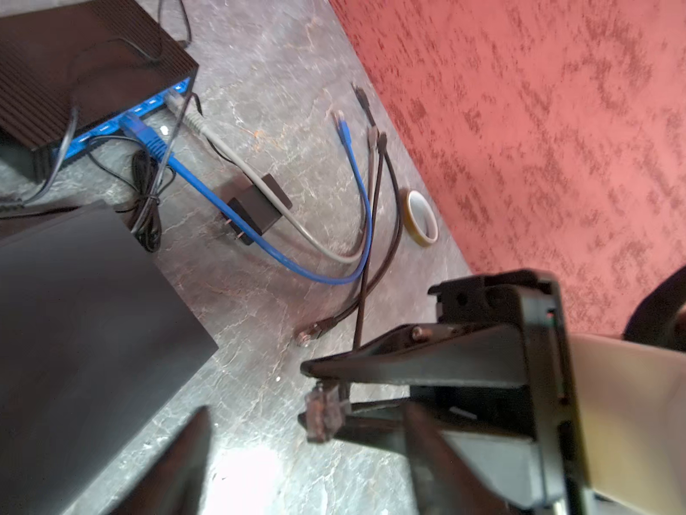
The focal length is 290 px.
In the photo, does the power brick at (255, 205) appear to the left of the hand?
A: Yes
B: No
A: Yes

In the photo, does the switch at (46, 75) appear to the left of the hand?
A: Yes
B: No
A: Yes

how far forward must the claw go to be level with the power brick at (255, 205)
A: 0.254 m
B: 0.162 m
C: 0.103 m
B: 0.162 m

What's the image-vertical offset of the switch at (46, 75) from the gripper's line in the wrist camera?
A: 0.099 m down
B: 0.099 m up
B: 0.099 m up

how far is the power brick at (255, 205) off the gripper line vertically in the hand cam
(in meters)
0.017 m up

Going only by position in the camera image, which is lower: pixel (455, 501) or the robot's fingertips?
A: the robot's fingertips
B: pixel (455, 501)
B: pixel (455, 501)

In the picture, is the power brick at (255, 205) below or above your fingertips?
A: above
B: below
A: above

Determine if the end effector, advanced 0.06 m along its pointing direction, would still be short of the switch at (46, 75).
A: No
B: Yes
B: Yes

